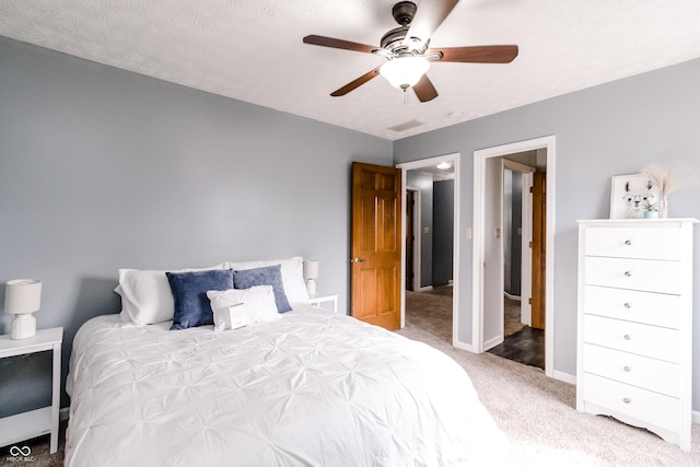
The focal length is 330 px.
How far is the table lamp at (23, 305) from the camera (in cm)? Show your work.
Edges: (24, 279), (19, 339)
True span ≈ 36.2 cm
Span in the image = √((24 - 19)² + (339 - 279)²) = 60 px
Depth = focal length × true span / span in the image = 330 × 36.2 / 60 = 199.1 cm
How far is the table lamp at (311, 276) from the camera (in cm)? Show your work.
Edges: (311, 260), (311, 296)
True span ≈ 36.5 cm
Span in the image = 296 - 260 = 36 px
Depth = focal length × true span / span in the image = 330 × 36.5 / 36 = 334.6 cm
